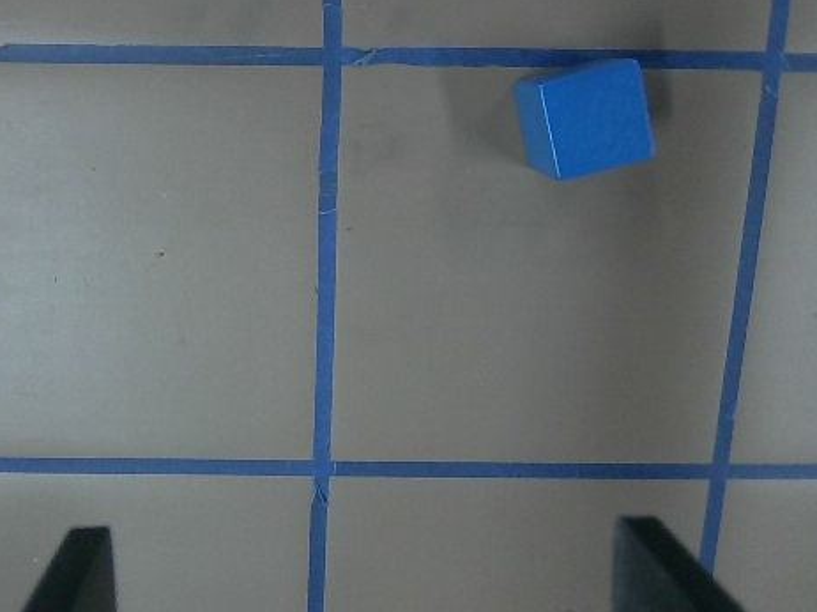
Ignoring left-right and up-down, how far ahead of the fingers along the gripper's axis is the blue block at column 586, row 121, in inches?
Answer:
Along where the gripper points, the separation between its tips and the blue block at column 586, row 121 is 9.8 in.
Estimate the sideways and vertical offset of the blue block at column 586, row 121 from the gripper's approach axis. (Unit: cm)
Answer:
The sideways and vertical offset from the gripper's axis to the blue block at column 586, row 121 is 12.7 cm to the right and 9.0 cm up.
